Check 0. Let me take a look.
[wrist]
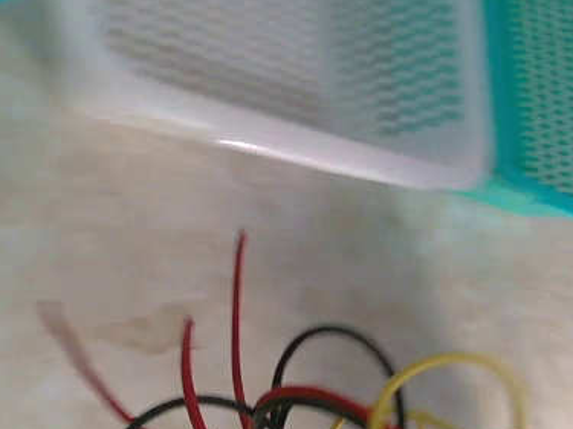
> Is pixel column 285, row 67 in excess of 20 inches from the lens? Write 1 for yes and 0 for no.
0
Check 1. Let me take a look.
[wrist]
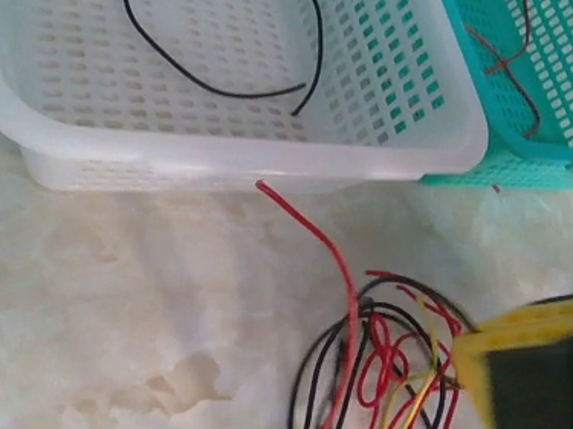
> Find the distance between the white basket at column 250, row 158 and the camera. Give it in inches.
The camera sees the white basket at column 250, row 158 at a depth of 9.8 inches.
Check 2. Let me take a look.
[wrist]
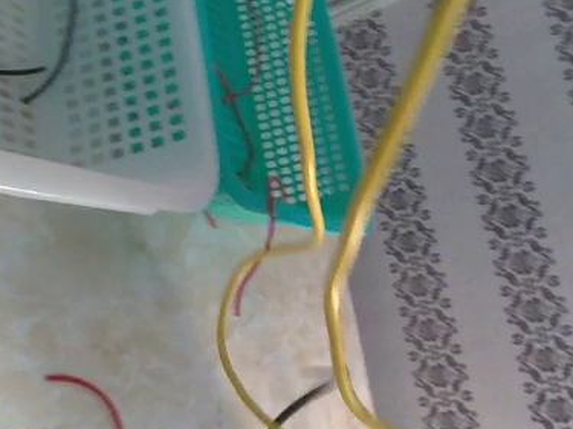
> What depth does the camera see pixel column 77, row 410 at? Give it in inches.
Along the camera's viewing axis, pixel column 77, row 410 is 13.8 inches out.
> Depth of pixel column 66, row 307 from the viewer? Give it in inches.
The camera sees pixel column 66, row 307 at a depth of 14.4 inches.
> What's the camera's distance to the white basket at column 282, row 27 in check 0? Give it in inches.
The distance from the camera to the white basket at column 282, row 27 in check 0 comes out to 16.2 inches.
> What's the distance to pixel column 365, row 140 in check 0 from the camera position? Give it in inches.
The camera is separated from pixel column 365, row 140 in check 0 by 16.0 inches.
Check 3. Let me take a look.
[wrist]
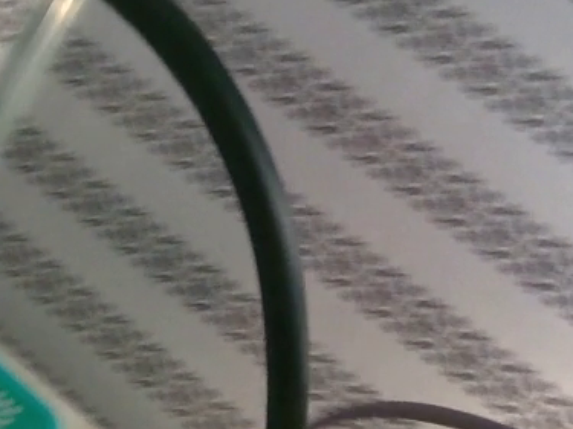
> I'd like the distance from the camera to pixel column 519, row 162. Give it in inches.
Along the camera's viewing axis, pixel column 519, row 162 is 25.9 inches out.
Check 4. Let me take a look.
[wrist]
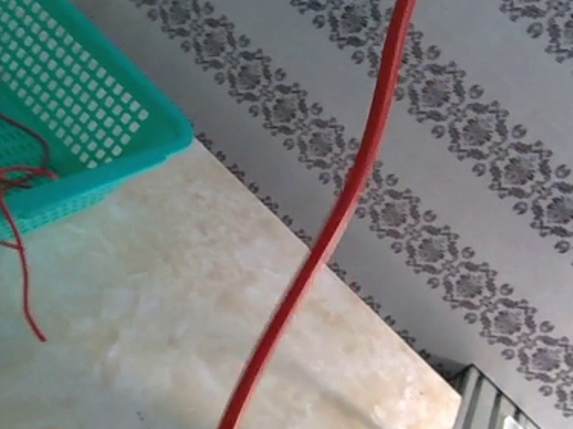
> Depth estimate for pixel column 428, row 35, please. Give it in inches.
The range from the camera to pixel column 428, row 35 is 24.8 inches.
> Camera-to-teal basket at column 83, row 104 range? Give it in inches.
The z-distance from the camera to the teal basket at column 83, row 104 is 20.6 inches.
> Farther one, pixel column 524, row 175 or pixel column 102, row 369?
Between pixel column 524, row 175 and pixel column 102, row 369, the object deeper in the scene is pixel column 524, row 175.
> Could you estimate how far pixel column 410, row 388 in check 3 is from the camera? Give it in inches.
Pixel column 410, row 388 in check 3 appears at a camera distance of 27.6 inches.
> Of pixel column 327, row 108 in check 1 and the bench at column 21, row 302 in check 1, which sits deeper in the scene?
Depth comparison of pixel column 327, row 108 in check 1 and the bench at column 21, row 302 in check 1: the farther is pixel column 327, row 108 in check 1.
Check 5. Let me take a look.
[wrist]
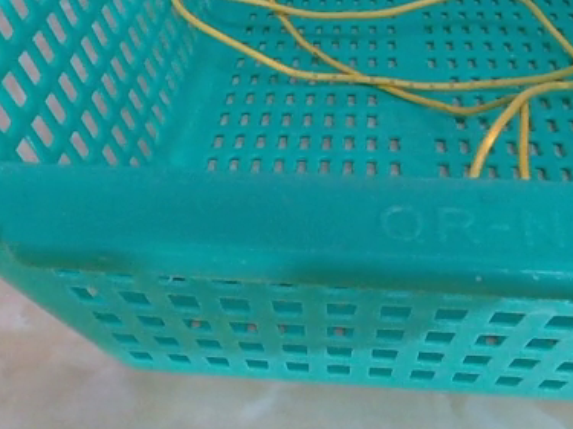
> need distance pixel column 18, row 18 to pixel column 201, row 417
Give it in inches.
The 3D distance between pixel column 18, row 18 and pixel column 201, row 417 comes to 4.8 inches.
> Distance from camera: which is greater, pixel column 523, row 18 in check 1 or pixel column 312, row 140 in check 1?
Of pixel column 523, row 18 in check 1 and pixel column 312, row 140 in check 1, the more remote from the camera is pixel column 523, row 18 in check 1.
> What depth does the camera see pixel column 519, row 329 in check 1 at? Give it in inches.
The picture puts pixel column 519, row 329 in check 1 at a depth of 9.2 inches.
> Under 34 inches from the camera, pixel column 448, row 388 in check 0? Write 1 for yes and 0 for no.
1
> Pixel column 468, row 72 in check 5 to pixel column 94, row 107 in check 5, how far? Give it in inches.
Pixel column 94, row 107 in check 5 lies at a distance from pixel column 468, row 72 in check 5 of about 6.6 inches.
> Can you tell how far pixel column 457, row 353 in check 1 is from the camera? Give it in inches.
From where the picture was taken, pixel column 457, row 353 in check 1 is about 9.6 inches away.
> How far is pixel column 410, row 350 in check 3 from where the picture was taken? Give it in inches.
The depth of pixel column 410, row 350 in check 3 is 27.5 inches.
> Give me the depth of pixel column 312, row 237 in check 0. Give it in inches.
By my estimate, pixel column 312, row 237 in check 0 is 15.8 inches from the camera.
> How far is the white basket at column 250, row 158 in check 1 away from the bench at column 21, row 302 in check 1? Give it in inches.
From the white basket at column 250, row 158 in check 1 to the bench at column 21, row 302 in check 1 it is 5.2 inches.
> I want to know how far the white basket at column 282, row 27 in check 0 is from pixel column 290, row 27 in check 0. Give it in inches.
A straight line from the white basket at column 282, row 27 in check 0 to pixel column 290, row 27 in check 0 would be 0.3 inches long.
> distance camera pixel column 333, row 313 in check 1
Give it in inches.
From the lens, pixel column 333, row 313 in check 1 is about 14.4 inches away.
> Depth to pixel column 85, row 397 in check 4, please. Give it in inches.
Pixel column 85, row 397 in check 4 sits 15.5 inches from the camera.
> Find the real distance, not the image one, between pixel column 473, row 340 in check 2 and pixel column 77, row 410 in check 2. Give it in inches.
As the crow flies, pixel column 473, row 340 in check 2 to pixel column 77, row 410 in check 2 is 21.5 inches.
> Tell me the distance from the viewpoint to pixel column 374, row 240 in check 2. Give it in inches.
Pixel column 374, row 240 in check 2 is at a depth of 32.8 inches.
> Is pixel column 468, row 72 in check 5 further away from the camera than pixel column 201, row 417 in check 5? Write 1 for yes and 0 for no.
1
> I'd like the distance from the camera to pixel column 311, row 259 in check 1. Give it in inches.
The picture puts pixel column 311, row 259 in check 1 at a depth of 14.8 inches.
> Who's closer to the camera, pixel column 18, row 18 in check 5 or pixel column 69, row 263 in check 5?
Between pixel column 18, row 18 in check 5 and pixel column 69, row 263 in check 5, the one more in the foreground is pixel column 69, row 263 in check 5.
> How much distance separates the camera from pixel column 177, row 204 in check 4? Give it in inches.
The depth at pixel column 177, row 204 in check 4 is 23.6 inches.
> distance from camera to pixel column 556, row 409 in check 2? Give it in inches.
Seen from the camera, pixel column 556, row 409 in check 2 lies at a depth of 27.7 inches.
